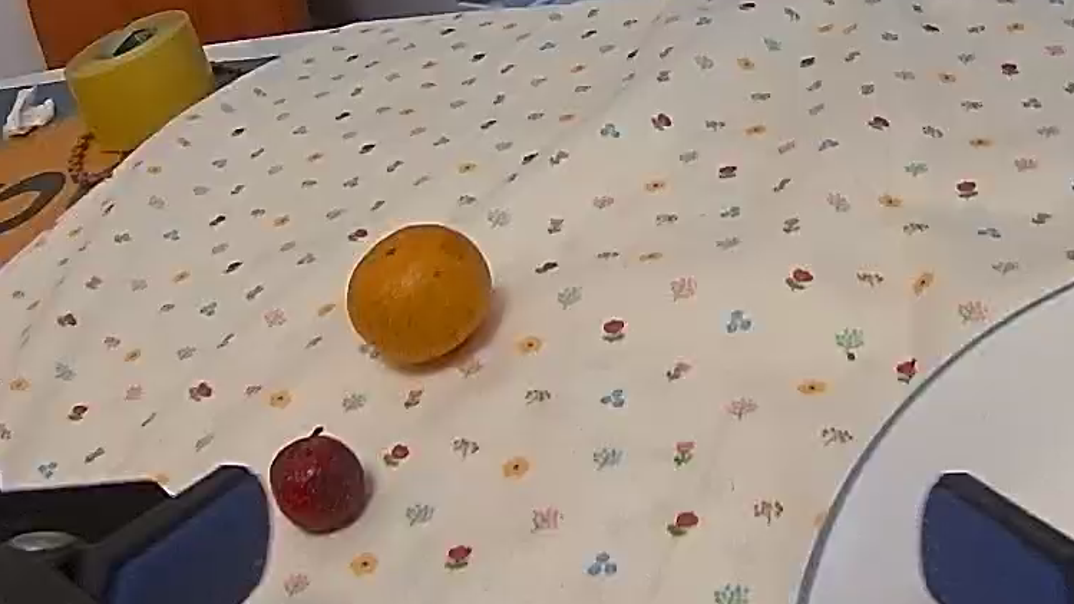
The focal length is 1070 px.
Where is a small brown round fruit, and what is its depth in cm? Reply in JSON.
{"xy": [316, 478], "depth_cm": 26.8}
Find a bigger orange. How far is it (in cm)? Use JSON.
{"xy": [419, 290], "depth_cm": 31.0}
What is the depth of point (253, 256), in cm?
41.2
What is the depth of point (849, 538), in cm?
18.8
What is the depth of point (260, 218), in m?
0.437
